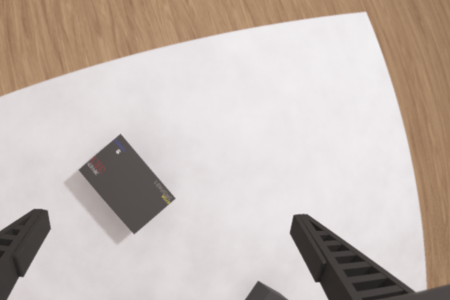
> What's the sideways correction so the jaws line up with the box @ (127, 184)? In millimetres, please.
Left 42 mm.
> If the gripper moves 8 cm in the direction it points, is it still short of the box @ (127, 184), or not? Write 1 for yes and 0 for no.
1
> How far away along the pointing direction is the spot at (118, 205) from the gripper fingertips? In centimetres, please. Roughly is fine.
16 cm.
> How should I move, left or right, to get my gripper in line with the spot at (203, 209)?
Right.
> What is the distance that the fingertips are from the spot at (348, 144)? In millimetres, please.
324 mm.
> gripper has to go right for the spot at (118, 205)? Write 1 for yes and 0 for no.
0
